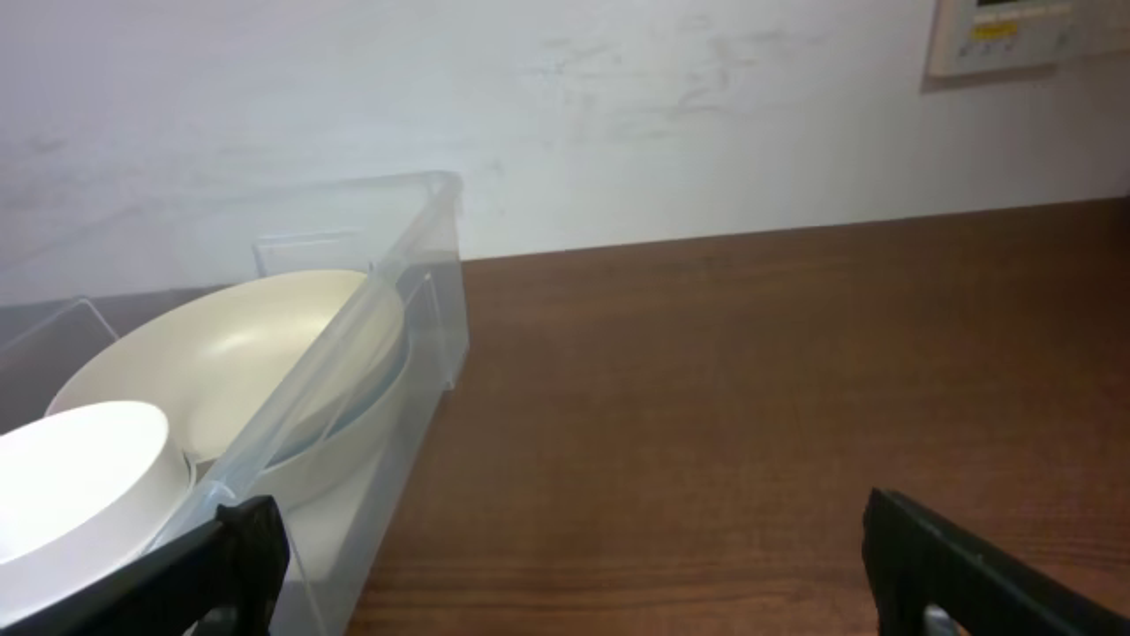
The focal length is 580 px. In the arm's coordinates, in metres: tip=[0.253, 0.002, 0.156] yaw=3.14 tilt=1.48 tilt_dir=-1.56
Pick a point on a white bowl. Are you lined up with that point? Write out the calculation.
White bowl: at (96, 470)
Spot straight below the gripper: below the picture
Gap right in the picture ≈ -0.162 m
Gap up in the picture ≈ 0.074 m
Picture right, in the arm's axes = (cos(yaw), sin(yaw)) = (cos(3.14), sin(3.14)) = (-1.000, 0.002)
Picture up, in the arm's axes = (-sin(yaw), cos(yaw)) = (-0.002, -1.000)
Move = gap right * picture right + gap up * picture up = -0.162 * (-1.000, 0.002) + 0.074 * (-0.002, -1.000) = (0.162, -0.074) m
Goal = tip + move = (0.253, 0.002) + (0.162, -0.074) = (0.415, -0.072) m
Distance to move = sqrt(0.162^2 + (-0.074)^2) = 0.178 m
Lined up (within 0.02 m)? 0.178 >= 0.02, so no
